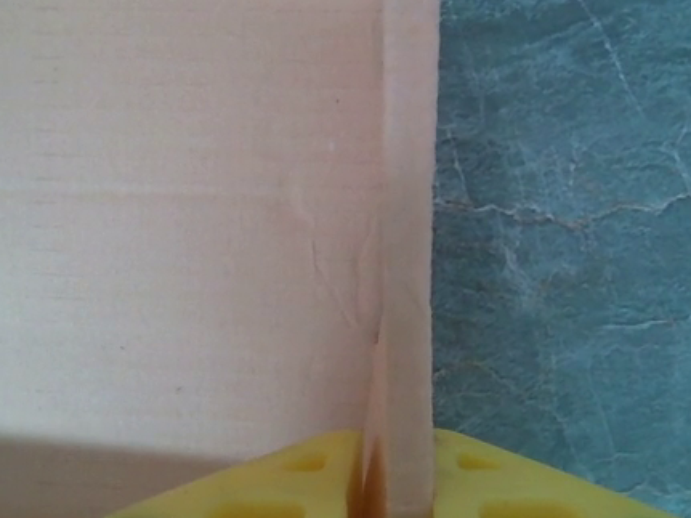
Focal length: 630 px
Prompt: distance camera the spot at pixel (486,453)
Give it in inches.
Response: 3.2 in.

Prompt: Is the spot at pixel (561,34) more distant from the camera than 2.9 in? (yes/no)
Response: yes

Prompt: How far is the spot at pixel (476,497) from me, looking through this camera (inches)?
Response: 2.8 in.

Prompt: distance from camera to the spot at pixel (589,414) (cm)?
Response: It's 10.8 cm away.

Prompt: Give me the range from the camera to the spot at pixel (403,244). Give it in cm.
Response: It's 6.5 cm away.

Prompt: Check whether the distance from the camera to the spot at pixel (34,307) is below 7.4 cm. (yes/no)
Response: no

